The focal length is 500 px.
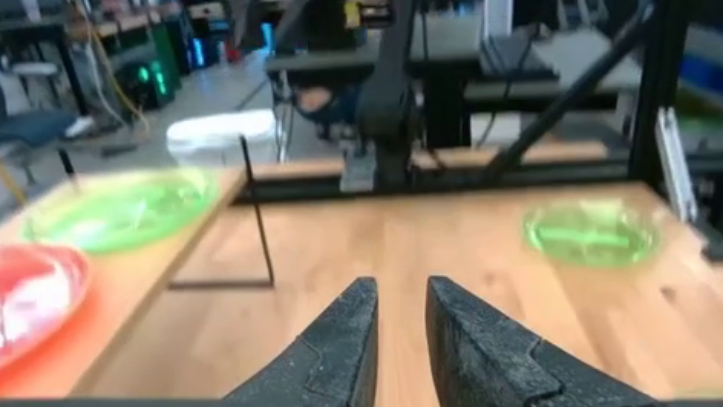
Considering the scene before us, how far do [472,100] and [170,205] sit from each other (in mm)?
739

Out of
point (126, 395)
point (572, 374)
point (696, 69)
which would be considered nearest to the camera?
point (572, 374)

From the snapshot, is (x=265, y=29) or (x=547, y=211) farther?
(x=547, y=211)

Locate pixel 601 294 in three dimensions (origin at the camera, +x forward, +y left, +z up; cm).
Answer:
(50.1, -24.4, -9.3)

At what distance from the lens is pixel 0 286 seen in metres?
0.326

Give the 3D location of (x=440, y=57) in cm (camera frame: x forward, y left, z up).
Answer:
(101.1, -15.9, 29.4)

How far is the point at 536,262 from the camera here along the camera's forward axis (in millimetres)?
563

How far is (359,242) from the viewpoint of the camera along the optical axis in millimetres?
639

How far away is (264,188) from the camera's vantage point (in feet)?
2.558

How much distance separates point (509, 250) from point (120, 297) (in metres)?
0.431

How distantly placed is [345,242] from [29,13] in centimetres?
405.1

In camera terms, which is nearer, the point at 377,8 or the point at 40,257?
the point at 40,257

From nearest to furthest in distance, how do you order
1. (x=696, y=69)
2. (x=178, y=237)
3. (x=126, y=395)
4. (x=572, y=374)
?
(x=572, y=374)
(x=178, y=237)
(x=126, y=395)
(x=696, y=69)

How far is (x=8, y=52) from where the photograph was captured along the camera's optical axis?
3445mm

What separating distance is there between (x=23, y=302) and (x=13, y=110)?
130.82 inches

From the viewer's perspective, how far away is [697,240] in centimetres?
57.1

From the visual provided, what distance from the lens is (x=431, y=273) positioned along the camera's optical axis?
563mm

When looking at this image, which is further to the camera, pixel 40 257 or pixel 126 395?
pixel 126 395

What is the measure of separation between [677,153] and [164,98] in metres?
4.581

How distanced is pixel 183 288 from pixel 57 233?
197mm

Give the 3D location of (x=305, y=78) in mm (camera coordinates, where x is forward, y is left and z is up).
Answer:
(1081, 121, 269)

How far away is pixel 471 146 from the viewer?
107.0 cm

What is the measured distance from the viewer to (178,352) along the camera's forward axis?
0.481 metres
